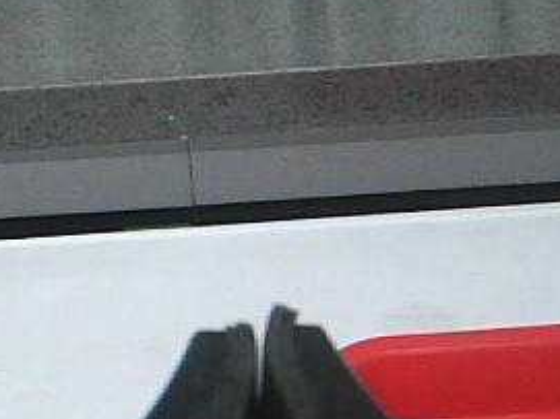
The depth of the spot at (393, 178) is 25 inches.
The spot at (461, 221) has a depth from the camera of 24 inches.
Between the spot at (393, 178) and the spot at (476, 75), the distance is 3 inches.
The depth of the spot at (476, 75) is 24 inches.
